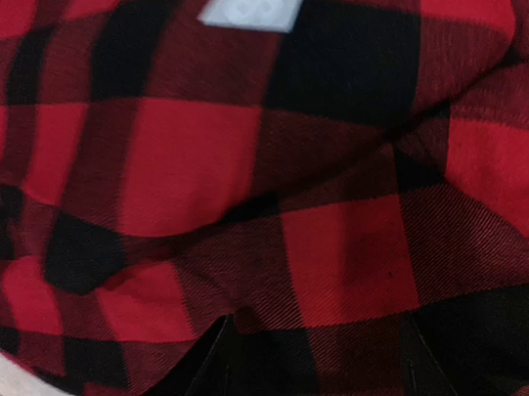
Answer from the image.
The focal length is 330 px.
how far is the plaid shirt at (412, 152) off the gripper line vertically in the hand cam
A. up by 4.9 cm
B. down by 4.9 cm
A

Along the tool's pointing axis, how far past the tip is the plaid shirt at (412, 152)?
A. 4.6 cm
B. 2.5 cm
B

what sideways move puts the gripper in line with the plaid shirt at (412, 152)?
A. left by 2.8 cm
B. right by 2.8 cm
B

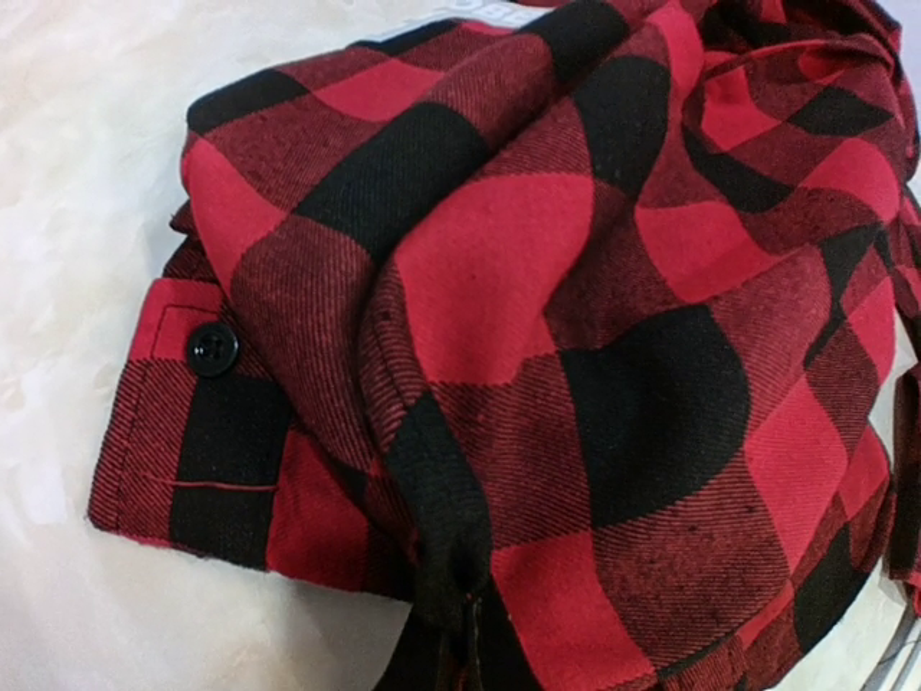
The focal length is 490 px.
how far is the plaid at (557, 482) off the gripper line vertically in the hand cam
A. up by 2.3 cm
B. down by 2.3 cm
A

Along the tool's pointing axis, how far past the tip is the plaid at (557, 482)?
0.9 cm

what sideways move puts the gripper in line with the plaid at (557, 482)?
Right by 1.9 cm

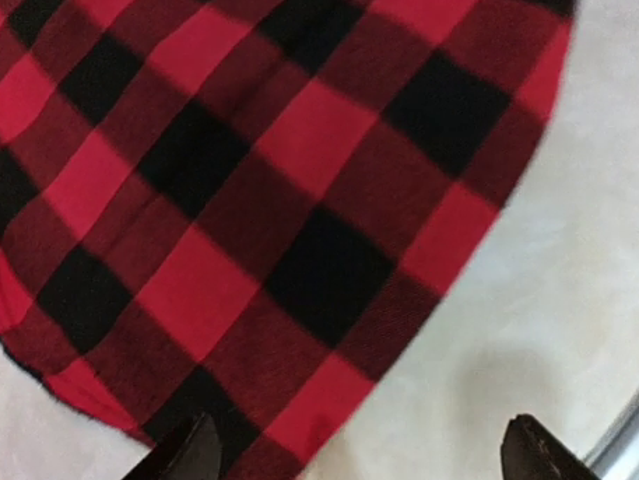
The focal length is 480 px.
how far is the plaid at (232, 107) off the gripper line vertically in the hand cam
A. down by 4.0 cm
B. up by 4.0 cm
B

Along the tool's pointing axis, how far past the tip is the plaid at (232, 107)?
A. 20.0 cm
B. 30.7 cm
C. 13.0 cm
C

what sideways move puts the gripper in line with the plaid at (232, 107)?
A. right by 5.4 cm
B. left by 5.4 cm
B

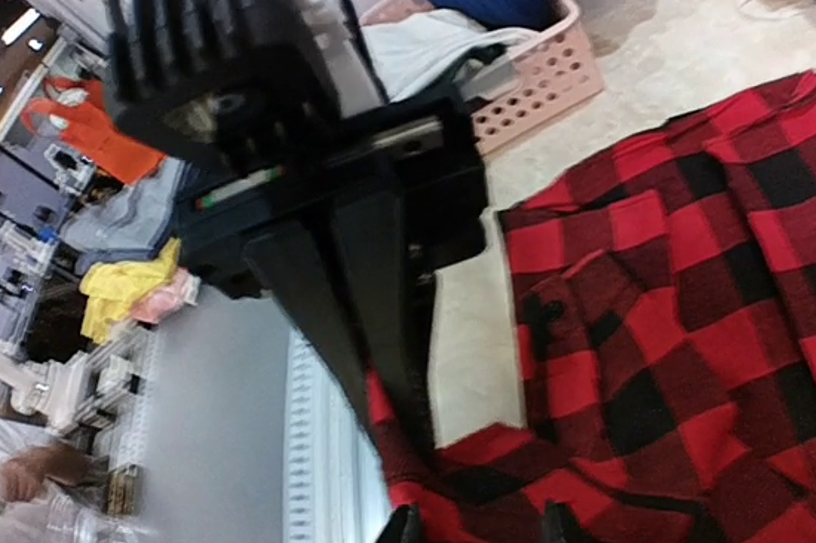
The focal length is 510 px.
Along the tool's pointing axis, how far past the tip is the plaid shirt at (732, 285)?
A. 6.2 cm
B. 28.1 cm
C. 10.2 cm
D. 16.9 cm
D

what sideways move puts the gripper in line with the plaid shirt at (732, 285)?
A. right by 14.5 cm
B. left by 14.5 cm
A

